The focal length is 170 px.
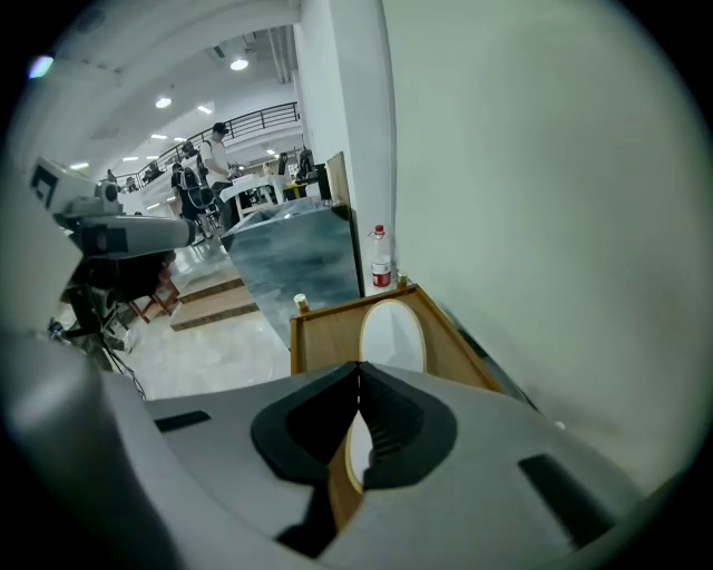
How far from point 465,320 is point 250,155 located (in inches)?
285.28

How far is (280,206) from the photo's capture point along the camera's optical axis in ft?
3.12

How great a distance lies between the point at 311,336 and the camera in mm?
312

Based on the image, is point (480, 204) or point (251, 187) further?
point (251, 187)

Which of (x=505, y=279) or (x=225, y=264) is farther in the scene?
(x=225, y=264)

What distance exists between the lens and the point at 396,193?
1.966 feet

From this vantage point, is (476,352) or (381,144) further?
(381,144)

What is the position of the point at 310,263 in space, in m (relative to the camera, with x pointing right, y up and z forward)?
(-0.198, 0.064, 0.707)

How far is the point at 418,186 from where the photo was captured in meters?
0.48

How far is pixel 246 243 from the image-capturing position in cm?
58.3

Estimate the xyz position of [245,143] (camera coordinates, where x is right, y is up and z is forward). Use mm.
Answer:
(-3870, 4748, 4269)

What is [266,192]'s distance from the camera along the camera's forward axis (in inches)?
68.65

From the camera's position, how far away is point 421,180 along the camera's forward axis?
45.5 centimetres

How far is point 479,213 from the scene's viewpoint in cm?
31.3

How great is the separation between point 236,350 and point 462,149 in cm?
163.6

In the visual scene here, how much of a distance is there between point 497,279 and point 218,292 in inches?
86.79

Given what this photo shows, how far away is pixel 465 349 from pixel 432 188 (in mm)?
422

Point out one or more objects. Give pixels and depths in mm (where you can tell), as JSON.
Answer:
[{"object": "red-labelled bottle", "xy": [381, 258], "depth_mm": 709}, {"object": "slipper", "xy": [393, 332]}, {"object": "rack", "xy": [324, 340], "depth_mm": 305}]
